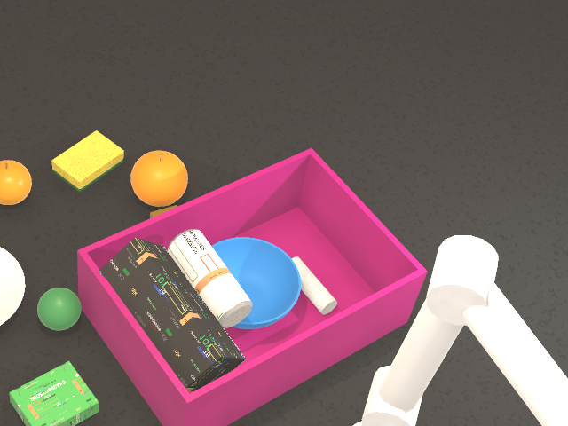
* **point (182,377) compared to point (5,0), nearer:** point (182,377)
* **point (205,204) depth value:** 1.41 m
* **the cylinder @ (314,288) depth value:** 1.44 m
* **the can @ (209,277) depth (from camera):** 1.33 m
* **the ball @ (59,309) distance from the can @ (209,277):** 0.20 m
* **the ball @ (59,309) camera distance:** 1.34 m
* **point (46,267) distance from lens:** 1.44 m
